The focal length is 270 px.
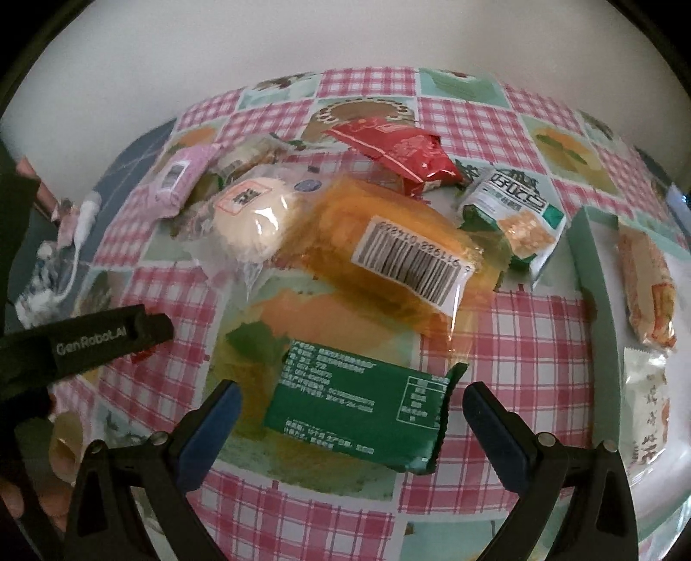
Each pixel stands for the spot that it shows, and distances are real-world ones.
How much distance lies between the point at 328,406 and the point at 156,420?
0.125 meters

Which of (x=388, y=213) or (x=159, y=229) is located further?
(x=159, y=229)

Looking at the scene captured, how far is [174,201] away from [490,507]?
30.3 centimetres

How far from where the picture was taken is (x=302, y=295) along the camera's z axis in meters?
0.148

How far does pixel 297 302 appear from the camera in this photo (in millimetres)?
147

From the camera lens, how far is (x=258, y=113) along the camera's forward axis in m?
0.259

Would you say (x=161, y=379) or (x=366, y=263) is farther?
(x=161, y=379)

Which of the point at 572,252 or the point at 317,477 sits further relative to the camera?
the point at 572,252

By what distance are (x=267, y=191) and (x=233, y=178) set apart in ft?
0.279

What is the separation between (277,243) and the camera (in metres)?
0.138

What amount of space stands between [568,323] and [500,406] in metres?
0.089

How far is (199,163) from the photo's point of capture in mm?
202

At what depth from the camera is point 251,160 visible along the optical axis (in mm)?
187

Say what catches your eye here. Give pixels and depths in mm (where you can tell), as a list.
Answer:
- red pouch [402,153]: 126 mm
- pink packet [182,181]: 186 mm
- clear-wrapped bun [255,225]
- green-and-white cracker packet [514,212]: 125 mm
- teal-rimmed tray [598,294]
- orange barcoded pack [389,255]: 110 mm

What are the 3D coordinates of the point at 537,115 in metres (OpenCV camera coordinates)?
(0.233, -0.235, 0.203)

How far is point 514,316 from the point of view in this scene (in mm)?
127

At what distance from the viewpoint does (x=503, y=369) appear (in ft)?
0.384

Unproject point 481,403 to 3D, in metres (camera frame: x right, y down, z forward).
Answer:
(0.050, 0.038, 0.087)
